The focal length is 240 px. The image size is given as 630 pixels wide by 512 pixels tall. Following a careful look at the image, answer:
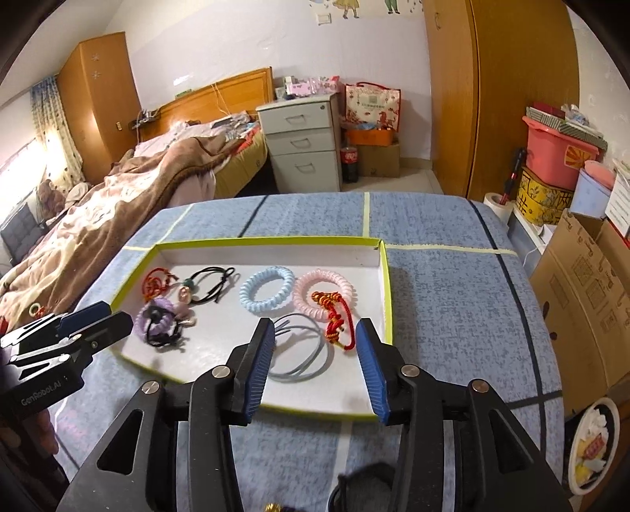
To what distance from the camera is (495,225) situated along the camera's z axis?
245 millimetres

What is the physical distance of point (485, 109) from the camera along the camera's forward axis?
1.856 ft

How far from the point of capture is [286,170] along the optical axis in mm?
1318

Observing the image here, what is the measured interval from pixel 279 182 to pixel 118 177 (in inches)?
42.93

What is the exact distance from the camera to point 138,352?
186mm

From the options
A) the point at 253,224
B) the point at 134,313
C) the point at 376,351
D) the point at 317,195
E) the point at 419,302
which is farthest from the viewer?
the point at 317,195

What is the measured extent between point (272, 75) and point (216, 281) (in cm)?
169.8

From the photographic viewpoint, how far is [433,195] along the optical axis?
0.308m

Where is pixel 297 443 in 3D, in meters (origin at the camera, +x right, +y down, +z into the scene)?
(-0.010, 0.116, 0.126)

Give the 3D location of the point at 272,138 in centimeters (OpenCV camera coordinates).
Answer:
(-22.3, -69.0, 118.0)

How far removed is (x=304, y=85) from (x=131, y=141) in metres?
1.695

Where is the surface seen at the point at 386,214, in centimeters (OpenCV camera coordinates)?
(9.0, -6.3, 28.8)

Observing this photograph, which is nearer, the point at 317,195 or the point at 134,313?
the point at 134,313

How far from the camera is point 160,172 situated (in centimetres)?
72.6

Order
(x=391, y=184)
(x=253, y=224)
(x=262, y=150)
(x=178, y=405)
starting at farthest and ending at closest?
(x=391, y=184), (x=262, y=150), (x=253, y=224), (x=178, y=405)

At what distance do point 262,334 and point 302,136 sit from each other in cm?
126.9

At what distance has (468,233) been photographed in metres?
0.243

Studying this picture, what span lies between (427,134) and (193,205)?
159.0 centimetres

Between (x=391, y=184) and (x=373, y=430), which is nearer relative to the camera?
(x=373, y=430)

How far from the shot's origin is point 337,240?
0.725 ft

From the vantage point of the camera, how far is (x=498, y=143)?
627 millimetres

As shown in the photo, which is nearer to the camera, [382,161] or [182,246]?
[182,246]

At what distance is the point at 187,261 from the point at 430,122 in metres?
1.686
